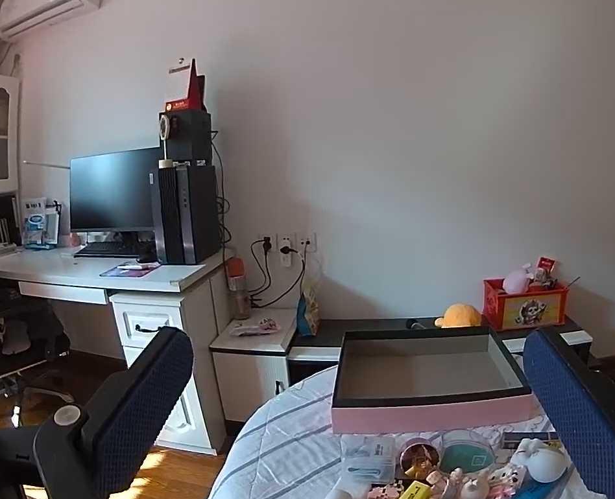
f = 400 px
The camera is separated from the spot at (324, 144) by 163 cm.
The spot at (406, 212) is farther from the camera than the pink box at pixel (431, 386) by 102 cm.
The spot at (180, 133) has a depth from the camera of 143 cm.
